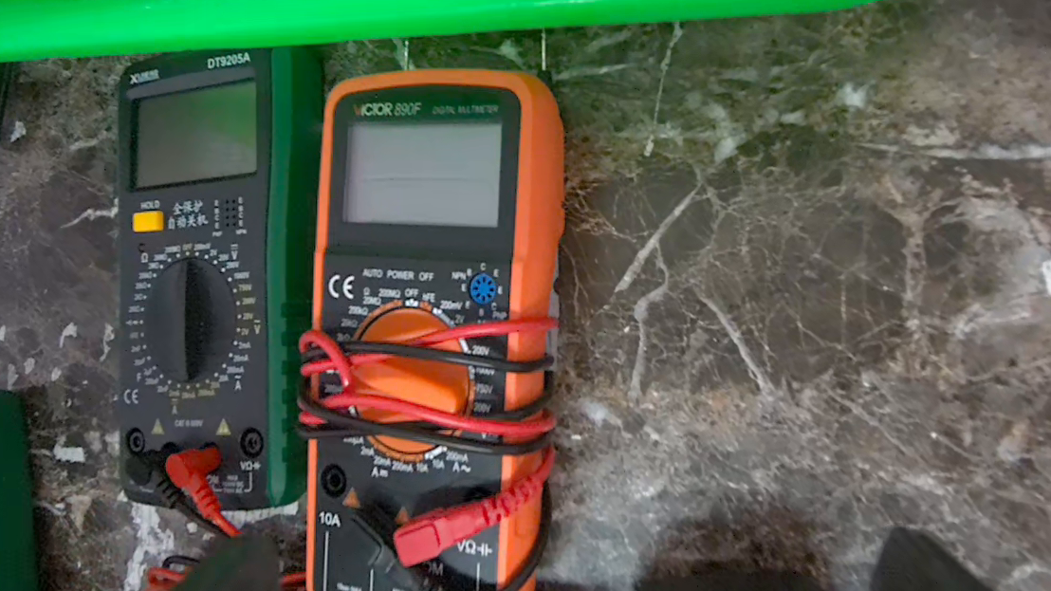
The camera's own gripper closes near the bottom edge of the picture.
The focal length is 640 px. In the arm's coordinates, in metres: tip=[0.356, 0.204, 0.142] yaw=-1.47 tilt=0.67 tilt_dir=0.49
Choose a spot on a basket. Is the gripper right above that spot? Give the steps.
Basket: at (358, 16)
Going straight down, the gripper lands at: (684, 427)
Error right in the picture ≈ -0.062 m
Error up in the picture ≈ 0.101 m
Picture right, in the arm's axes = (cos(yaw), sin(yaw)) = (cos(-1.47), sin(-1.47)) = (0.101, -0.995)
Picture up, in the arm's axes = (-sin(yaw), cos(yaw)) = (0.995, 0.101)
Move = error right × picture right + error up × picture up = -0.062 × (0.101, -0.995) + 0.101 × (0.995, 0.101) = (0.094, 0.072) m
Goal = tip + move = (0.356, 0.204) + (0.094, 0.072) = (0.450, 0.276) m
Length of the move = √(0.094² + 0.072²) = 0.118 m
Lined up (within 0.02 m)? 0.118 ≥ 0.02, so no
